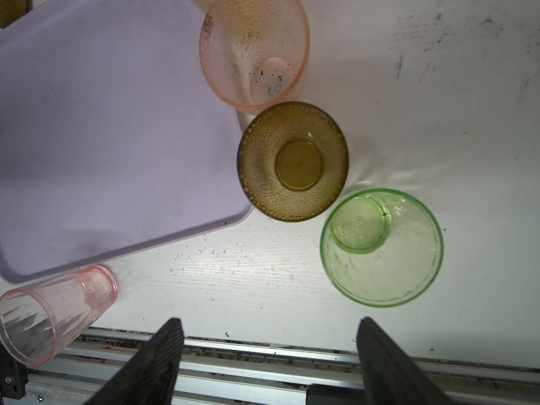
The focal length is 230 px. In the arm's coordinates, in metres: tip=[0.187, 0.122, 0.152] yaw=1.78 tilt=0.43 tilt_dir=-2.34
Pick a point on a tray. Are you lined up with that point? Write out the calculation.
Tray: at (106, 176)
Spot straight below the gripper: (303, 235)
Offset right in the picture ≈ -0.228 m
Offset up in the picture ≈ 0.056 m
Picture right, in the arm's axes = (cos(yaw), sin(yaw)) = (cos(1.78), sin(1.78)) = (-0.208, 0.978)
Picture up, in the arm's axes = (-sin(yaw), cos(yaw)) = (-0.978, -0.208)
Move = offset right * picture right + offset up * picture up = -0.228 * (-0.208, 0.978) + 0.056 * (-0.978, -0.208) = (-0.007, -0.235) m
Target = tip + move = (0.187, 0.122) + (-0.007, -0.235) = (0.180, -0.113) m
Distance to move = sqrt((-0.007)^2 + (-0.235)^2) = 0.235 m
Lined up (within 0.02 m)? 0.235 >= 0.02, so no
